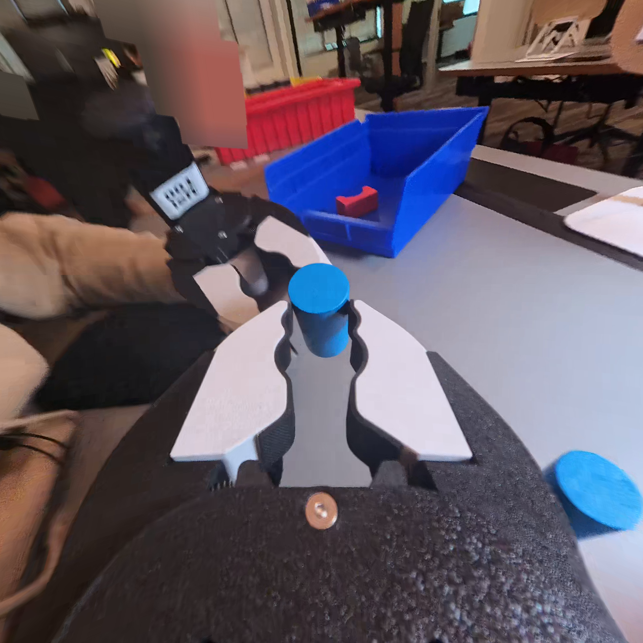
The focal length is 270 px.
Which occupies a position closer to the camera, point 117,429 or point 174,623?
point 174,623

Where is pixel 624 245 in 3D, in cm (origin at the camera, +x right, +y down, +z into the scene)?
(33.1, -8.2, 29.4)

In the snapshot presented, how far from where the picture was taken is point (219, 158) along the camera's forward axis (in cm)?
70.7

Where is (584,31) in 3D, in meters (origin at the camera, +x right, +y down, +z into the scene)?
(1.351, -1.492, 1.387)

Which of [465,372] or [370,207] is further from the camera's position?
[370,207]

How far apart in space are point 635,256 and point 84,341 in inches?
23.91

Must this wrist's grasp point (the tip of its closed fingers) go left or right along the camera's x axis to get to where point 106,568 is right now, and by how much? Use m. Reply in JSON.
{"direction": "left", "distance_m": 0.034}

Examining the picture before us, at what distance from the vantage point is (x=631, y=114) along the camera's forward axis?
7.892 feet

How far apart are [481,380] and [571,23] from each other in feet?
7.407

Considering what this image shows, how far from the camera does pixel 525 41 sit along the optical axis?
3690 mm

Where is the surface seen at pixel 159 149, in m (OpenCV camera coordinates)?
(-0.098, -0.104, 0.163)

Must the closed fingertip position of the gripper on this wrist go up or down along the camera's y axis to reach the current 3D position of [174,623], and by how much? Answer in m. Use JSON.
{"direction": "down", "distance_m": 0.051}

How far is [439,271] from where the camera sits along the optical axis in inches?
12.63

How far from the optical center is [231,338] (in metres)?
0.101

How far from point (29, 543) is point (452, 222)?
51.2 cm

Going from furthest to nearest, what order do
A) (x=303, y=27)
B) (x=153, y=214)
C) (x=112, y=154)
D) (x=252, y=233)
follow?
1. (x=303, y=27)
2. (x=153, y=214)
3. (x=252, y=233)
4. (x=112, y=154)

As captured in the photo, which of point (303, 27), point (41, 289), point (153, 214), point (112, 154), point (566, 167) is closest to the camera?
point (112, 154)

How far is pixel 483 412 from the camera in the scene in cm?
7.3

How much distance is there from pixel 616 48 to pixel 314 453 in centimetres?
47.7

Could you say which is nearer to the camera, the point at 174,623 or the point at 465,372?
the point at 174,623

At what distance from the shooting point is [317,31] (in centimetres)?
301.8

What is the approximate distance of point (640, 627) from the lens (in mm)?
126

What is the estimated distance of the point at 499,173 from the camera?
1.566 ft

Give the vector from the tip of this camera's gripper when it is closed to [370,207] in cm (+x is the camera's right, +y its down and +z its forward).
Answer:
(8.1, -17.9, 29.8)

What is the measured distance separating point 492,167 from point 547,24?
1805 mm

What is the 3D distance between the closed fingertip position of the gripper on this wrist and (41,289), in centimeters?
36.6

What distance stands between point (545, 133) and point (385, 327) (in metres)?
2.409
